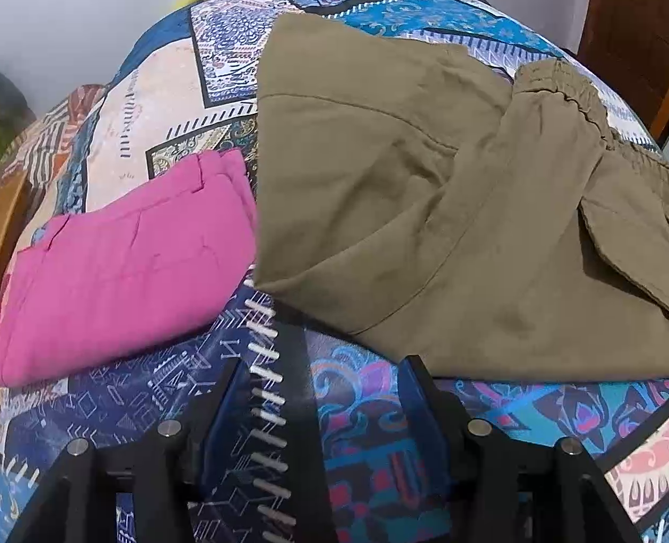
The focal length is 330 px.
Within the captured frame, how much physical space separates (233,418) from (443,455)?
0.061 meters

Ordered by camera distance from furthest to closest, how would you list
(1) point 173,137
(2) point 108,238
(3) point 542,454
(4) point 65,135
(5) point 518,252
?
(4) point 65,135
(1) point 173,137
(2) point 108,238
(5) point 518,252
(3) point 542,454

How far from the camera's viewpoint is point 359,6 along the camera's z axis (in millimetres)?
370

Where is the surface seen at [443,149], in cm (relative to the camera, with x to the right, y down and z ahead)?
(4.9, -5.5, 13.4)

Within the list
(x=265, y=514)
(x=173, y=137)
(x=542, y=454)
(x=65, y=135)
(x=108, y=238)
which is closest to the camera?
(x=542, y=454)

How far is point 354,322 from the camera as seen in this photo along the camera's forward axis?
123mm

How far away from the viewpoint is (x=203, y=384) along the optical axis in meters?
0.126

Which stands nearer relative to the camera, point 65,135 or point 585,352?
point 585,352

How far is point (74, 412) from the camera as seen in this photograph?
0.119 meters

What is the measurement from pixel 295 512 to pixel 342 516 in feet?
0.053

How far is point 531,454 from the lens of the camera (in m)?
0.063

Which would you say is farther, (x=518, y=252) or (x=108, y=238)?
(x=108, y=238)

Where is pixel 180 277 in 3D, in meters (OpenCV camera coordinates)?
(-0.087, 0.003, 0.173)

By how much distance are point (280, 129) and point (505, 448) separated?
5.31 inches

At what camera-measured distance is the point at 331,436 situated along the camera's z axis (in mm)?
106

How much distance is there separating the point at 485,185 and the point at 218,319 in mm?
134

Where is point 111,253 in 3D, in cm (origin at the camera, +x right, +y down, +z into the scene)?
(-15.5, -1.4, 19.0)

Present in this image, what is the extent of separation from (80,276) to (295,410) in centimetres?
18.1

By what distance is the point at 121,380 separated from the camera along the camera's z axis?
0.133 m

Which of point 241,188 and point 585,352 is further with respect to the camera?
point 241,188

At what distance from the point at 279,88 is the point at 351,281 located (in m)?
0.090

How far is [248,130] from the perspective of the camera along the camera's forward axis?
303 mm

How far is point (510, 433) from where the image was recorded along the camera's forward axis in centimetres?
9.0
